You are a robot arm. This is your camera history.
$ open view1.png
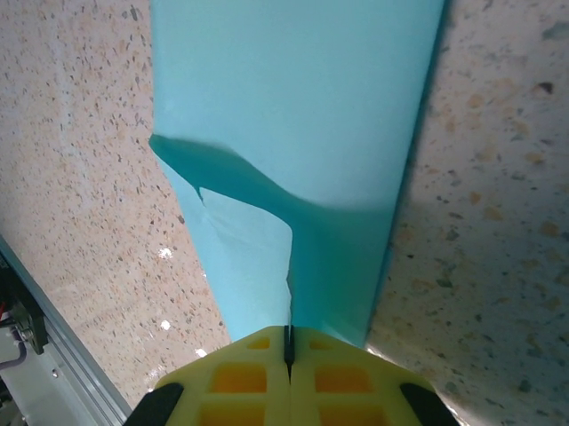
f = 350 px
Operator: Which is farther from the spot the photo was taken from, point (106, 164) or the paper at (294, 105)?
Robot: Probably point (106, 164).
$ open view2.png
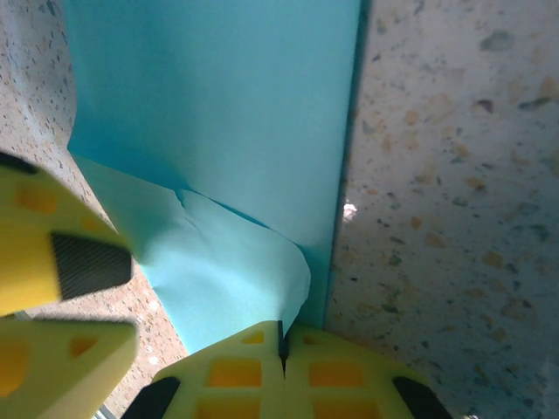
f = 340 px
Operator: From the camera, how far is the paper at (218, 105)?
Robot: 78 mm from the camera.
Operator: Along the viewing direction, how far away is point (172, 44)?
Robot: Estimated at 80 mm.
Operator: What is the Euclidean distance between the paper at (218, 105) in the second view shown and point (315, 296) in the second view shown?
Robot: It comes to 50 mm.
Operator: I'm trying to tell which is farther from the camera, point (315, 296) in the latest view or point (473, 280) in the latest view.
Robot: That would be point (315, 296) in the latest view.
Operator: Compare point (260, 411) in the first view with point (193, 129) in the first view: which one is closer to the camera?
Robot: Pretty sure it's point (260, 411) in the first view.
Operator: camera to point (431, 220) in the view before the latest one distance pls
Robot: Estimated at 75 mm.
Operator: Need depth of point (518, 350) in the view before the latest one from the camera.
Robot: Maybe 72 mm.
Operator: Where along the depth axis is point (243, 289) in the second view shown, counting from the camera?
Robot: Roughly 97 mm.
